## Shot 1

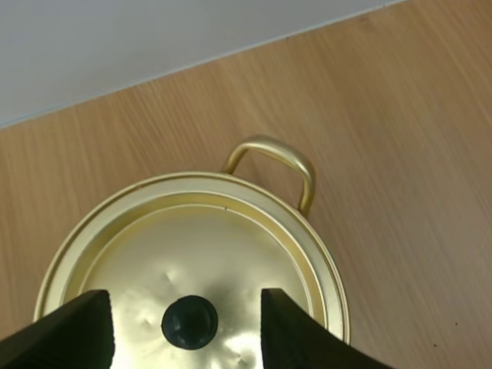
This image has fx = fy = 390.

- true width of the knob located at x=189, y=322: 0.027 m
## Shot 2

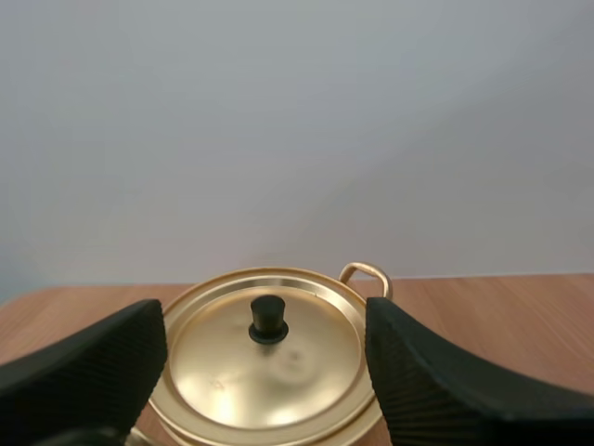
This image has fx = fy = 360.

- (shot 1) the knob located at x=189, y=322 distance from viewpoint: 0.184 m
